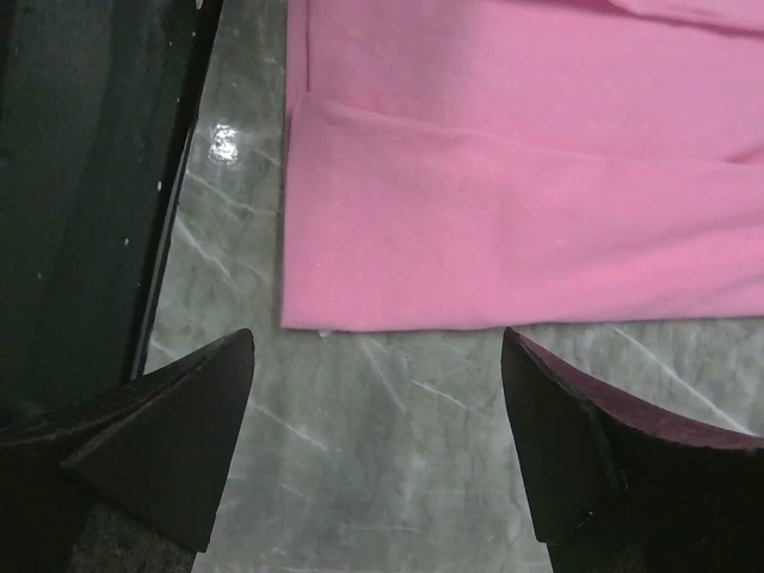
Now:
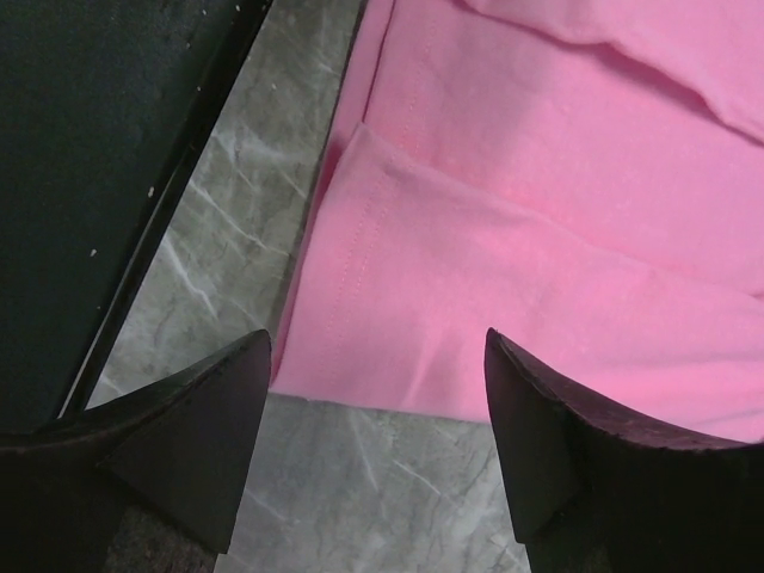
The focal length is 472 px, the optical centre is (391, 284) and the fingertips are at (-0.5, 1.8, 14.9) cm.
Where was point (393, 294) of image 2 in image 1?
[368, 227]
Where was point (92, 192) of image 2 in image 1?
[117, 195]
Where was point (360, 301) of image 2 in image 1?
[341, 239]
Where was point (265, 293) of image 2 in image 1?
[265, 249]
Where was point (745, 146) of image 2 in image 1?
[669, 29]
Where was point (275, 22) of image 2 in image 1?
[223, 36]
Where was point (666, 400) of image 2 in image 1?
[662, 277]
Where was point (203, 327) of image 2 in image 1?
[221, 286]
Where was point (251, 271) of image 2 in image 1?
[249, 233]
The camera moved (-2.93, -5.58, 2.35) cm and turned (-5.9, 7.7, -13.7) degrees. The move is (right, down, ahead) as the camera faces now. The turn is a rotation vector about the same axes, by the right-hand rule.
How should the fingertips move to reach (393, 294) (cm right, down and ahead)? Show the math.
Same point in image 1: (368, 227)
Lens distortion: small
Without the rotation = (368, 227) rotated by (5.9, -7.7, 13.7) degrees = (324, 164)
Disparity in y = 164 - 294 = -130 px
Pixels from centre = 164 - 284 = -120 px
Depth = (focal length × move down - pixels from centre × move ahead) / disparity = (472 × (-5.58) - (-120) × 2.35) / (-130) = (-2633.76 - (-282)) / (-130) = -2351.76 / (-130) = 18.1 cm
Right of the camera = (x - centre x) × depth / focal length = (393 - 391) × 18.1 / 472 = 0.1 cm
Down from the camera = (y - centre y) × depth / focal length = (294 - 284) × 18.1 / 472 = 0.4 cm
Offset = (right, down, depth) - fingertips = (0.1, 0.4, 18.1) - (-0.5, 1.8, 14.9) = (0.6, -1.4, 3.2) cm
Would closing now pinch that exact spot? no
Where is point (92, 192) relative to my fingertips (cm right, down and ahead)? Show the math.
Same point in image 1: (117, 195)
Lens distortion: small
Without the rotation = (117, 195) rotated by (5.9, -7.7, 13.7) degrees = (53, 53)
Disparity in y = 53 - 192 = -139 px
Pixels from centre = 53 - 284 = -231 px
Depth = (focal length × move down - pixels from centre × move ahead) / disparity = (472 × (-5.58) - (-231) × 2.35) / (-139) = (-2633.76 - (-542.85)) / (-139) = -2090.91 / (-139) = 15.0 cm
Right of the camera = (x - centre x) × depth / focal length = (92 - 391) × 15.0 / 472 = -9.5 cm
Down from the camera = (y - centre y) × depth / focal length = (192 - 284) × 15.0 / 472 = -2.9 cm
Offset = (right, down, depth) - fingertips = (-9.5, -2.9, 15.0) - (-0.5, 1.8, 14.9) = (-9.0, -4.7, 0.1) cm
Would closing now pinch that exact spot? no
